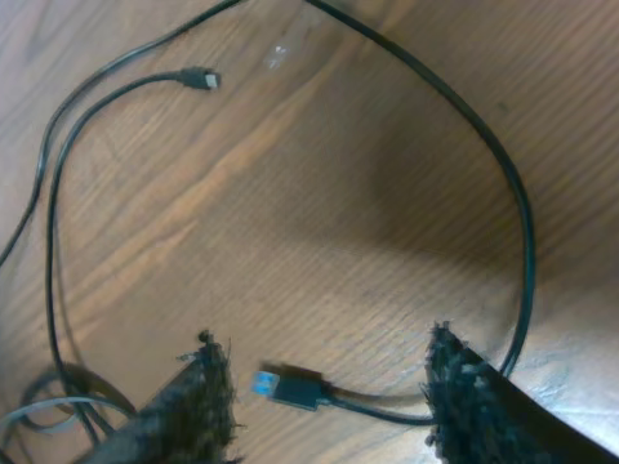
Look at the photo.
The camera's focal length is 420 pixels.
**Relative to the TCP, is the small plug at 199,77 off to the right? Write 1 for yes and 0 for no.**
0

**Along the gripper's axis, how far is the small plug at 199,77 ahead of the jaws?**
Approx. 22.2 centimeters.

